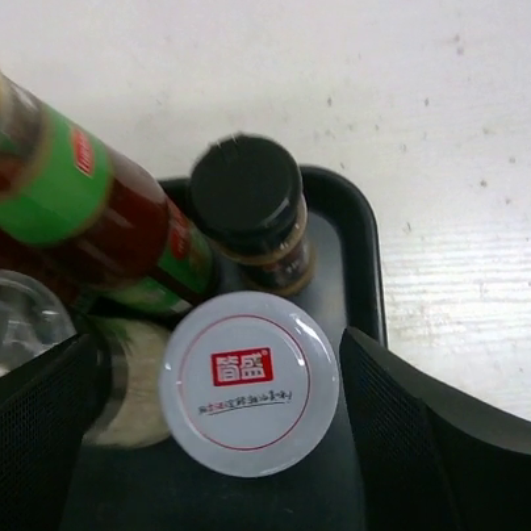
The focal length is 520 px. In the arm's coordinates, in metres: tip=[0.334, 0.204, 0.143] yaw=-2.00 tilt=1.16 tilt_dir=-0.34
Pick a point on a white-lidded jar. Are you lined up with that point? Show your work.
White-lidded jar: at (250, 369)
Going straight down, the gripper lands at: (237, 354)
Offset right in the picture ≈ 0.004 m
Offset up in the picture ≈ -0.005 m
Picture right, in the arm's axes = (cos(yaw), sin(yaw)) = (cos(-2.00), sin(-2.00)) = (-0.416, -0.909)
Picture up, in the arm's axes = (-sin(yaw), cos(yaw)) = (0.909, -0.416)
Move = offset right × picture right + offset up × picture up = 0.004 × (-0.416, -0.909) + (-0.005) × (0.909, -0.416) = (-0.006, -0.002) m
New position = tip + move = (0.334, 0.204) + (-0.006, -0.002) = (0.328, 0.202) m
Length of the move = √((-0.006)² + (-0.002)²) = 0.006 m
Lined up (within 0.02 m)? 0.006 < 0.02, so yes
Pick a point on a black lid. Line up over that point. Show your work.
Black lid: at (245, 192)
Going straight down, the gripper lands at: (237, 354)
Offset right in the picture ≈ 0.006 m
Offset up in the picture ≈ 0.054 m
Picture right, in the arm's axes = (cos(yaw), sin(yaw)) = (cos(-2.00), sin(-2.00)) = (-0.416, -0.909)
Picture up, in the arm's axes = (-sin(yaw), cos(yaw)) = (0.909, -0.416)
Move = offset right × picture right + offset up × picture up = 0.006 × (-0.416, -0.909) + 0.054 × (0.909, -0.416) = (0.047, -0.028) m
New position = tip + move = (0.334, 0.204) + (0.047, -0.028) = (0.381, 0.176) m
Length of the move = √(0.047² + (-0.028)²) = 0.055 m
Lined up already (within 0.02 m)? 0.055 ≥ 0.02, so no
